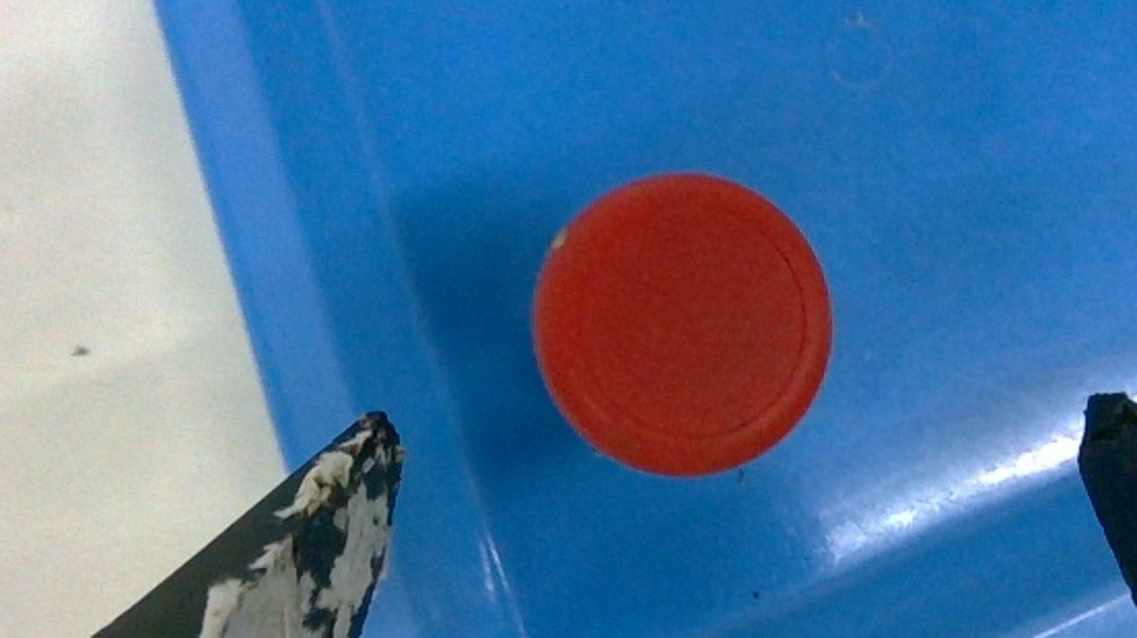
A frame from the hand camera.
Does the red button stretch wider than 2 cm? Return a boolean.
True
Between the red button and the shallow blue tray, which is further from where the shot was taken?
The shallow blue tray.
